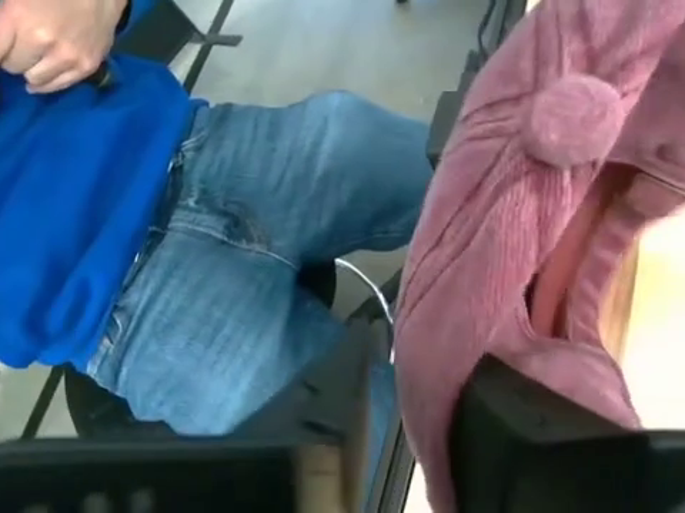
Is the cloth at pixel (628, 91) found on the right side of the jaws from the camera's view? Yes.
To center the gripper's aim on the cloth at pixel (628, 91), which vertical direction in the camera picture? up
